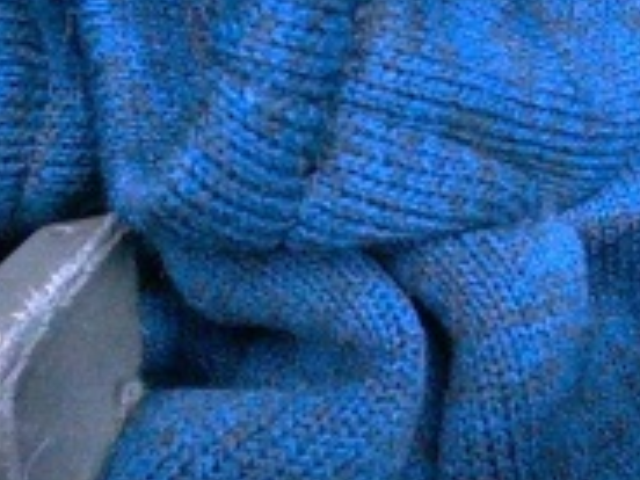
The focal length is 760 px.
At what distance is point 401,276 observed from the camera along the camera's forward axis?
80 mm

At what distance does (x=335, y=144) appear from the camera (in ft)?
0.285

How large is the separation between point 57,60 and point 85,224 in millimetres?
19

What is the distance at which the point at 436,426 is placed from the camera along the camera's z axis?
0.264 ft

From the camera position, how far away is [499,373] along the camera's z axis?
0.253 ft

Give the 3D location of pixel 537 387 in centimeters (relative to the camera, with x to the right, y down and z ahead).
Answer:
(2.2, 1.5, 7.7)

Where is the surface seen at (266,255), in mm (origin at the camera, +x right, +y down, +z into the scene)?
(-6, 2, 79)

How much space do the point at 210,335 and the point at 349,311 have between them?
0.021 meters

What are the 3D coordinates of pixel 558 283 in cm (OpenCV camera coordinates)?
(2.5, 0.4, 7.8)

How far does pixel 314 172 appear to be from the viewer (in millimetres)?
87

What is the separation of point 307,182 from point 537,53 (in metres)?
0.029

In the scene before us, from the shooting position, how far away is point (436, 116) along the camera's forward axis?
8.6 centimetres

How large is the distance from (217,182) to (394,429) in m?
0.030

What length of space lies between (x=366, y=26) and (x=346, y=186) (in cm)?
1.9

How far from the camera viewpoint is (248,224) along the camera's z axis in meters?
0.075

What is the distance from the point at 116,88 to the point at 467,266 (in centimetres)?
4.2

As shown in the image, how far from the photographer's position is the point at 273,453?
0.076 meters

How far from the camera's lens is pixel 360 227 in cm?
8.2
